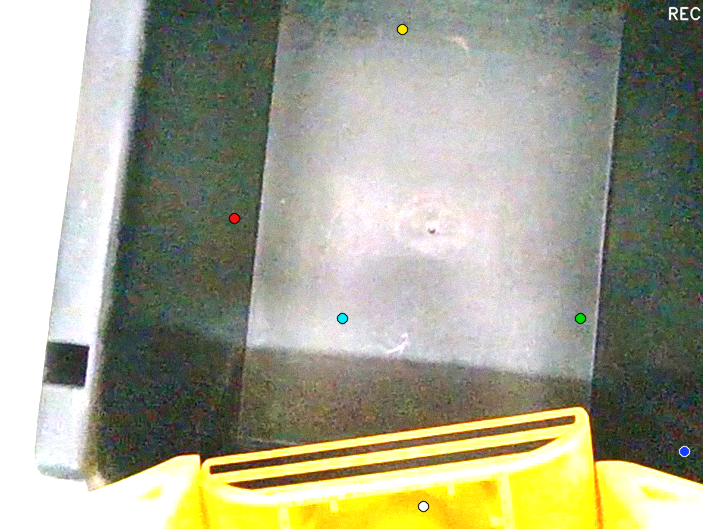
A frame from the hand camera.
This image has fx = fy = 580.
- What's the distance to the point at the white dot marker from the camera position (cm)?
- 8.0 cm
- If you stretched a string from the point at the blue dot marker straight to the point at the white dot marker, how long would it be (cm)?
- 5.9 cm
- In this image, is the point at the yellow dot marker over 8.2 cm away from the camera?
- Yes
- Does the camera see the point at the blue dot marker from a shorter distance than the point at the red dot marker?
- Yes
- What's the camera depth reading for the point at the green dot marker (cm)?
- 15.8 cm
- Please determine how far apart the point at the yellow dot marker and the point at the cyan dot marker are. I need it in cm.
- 8.5 cm
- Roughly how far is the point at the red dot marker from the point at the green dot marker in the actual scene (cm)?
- 9.8 cm
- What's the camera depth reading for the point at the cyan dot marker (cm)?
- 16.4 cm
